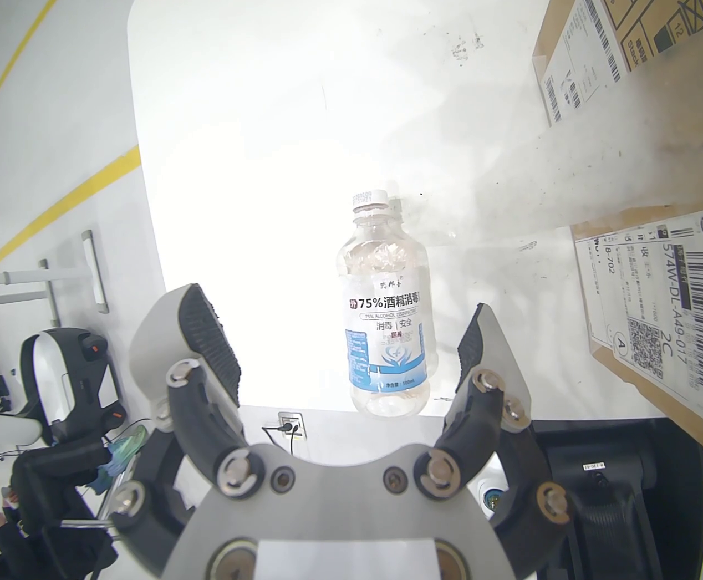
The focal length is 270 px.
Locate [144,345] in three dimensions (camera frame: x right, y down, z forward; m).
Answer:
(-0.074, 0.020, 0.090)

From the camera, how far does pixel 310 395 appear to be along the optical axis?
0.296 metres

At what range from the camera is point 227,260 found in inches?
12.25

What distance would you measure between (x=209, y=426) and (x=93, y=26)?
222.9cm

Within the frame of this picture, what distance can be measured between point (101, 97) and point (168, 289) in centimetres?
163.2

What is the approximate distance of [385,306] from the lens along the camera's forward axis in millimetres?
193

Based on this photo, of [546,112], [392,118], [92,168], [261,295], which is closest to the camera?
[546,112]

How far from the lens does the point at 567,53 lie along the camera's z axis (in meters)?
0.135

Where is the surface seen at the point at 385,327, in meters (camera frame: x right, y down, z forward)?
(0.025, 0.027, 0.194)

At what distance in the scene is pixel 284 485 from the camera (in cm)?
5.6

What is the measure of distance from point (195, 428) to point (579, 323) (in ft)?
0.851

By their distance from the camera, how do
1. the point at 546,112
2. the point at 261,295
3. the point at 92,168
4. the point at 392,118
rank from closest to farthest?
1. the point at 546,112
2. the point at 392,118
3. the point at 261,295
4. the point at 92,168

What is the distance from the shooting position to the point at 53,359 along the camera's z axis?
104.9 centimetres

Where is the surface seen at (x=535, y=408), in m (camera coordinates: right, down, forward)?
(0.157, 0.101, 0.222)

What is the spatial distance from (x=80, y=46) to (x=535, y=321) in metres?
2.346

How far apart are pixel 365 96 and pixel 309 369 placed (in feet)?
0.900

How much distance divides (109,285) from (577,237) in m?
1.867

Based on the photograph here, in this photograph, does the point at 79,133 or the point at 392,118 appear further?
the point at 79,133

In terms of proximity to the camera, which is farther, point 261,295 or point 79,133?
point 79,133

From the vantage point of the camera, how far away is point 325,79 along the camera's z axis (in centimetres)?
24.4

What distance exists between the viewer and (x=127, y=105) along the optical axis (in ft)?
3.712

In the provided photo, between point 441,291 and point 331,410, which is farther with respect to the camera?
point 331,410

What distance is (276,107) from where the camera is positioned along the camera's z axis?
0.867 feet
